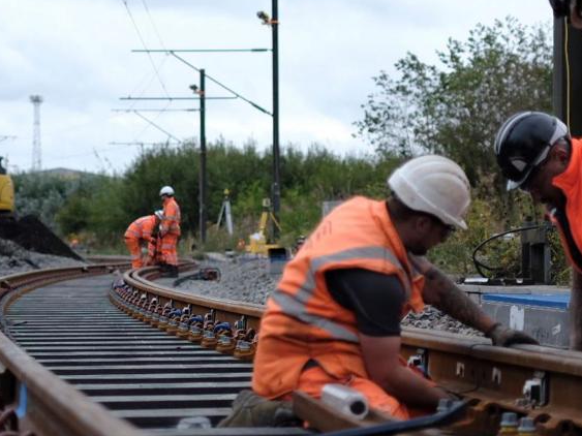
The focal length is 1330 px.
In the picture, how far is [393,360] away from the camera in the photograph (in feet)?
13.4

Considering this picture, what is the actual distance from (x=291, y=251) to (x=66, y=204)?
52.2m

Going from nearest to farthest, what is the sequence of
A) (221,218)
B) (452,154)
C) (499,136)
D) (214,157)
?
1. (499,136)
2. (452,154)
3. (221,218)
4. (214,157)

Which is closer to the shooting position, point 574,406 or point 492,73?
point 574,406

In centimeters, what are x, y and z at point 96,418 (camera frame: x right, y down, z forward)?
(-42, 43, 286)

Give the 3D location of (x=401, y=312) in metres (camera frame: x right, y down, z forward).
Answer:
(0.35, 0.30, 4.20)

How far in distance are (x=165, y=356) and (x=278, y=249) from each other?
1165cm

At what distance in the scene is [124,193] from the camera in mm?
63210

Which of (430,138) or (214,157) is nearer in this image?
(430,138)

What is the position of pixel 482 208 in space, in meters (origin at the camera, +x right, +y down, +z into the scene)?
(2.31, -0.12, 16.03)

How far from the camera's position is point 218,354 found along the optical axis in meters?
7.17

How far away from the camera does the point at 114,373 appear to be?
623cm

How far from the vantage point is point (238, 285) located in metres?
18.9

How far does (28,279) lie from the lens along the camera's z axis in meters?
18.5

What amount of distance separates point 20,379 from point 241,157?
57536 mm

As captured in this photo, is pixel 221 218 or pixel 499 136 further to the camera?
pixel 221 218

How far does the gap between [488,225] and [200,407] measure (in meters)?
10.5

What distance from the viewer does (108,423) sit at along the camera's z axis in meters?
2.78

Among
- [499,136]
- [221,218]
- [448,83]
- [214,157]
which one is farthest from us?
[214,157]

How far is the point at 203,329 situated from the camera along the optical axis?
26.9 ft

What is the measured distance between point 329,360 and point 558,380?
0.74m

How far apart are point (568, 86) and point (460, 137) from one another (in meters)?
20.7

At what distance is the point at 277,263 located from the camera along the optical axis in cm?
1839
